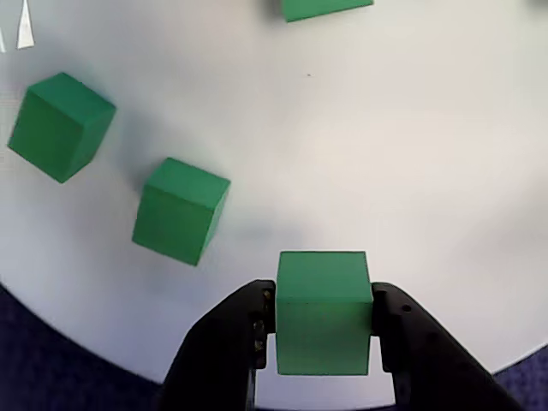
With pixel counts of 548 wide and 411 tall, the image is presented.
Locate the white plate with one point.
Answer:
[410, 153]

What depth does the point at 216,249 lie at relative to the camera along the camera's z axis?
17.5 cm

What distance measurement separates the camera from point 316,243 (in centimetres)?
16.8

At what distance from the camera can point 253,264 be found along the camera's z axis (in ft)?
0.573

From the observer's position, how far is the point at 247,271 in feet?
0.577

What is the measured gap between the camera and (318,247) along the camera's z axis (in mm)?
168

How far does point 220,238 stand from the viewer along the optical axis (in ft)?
0.567
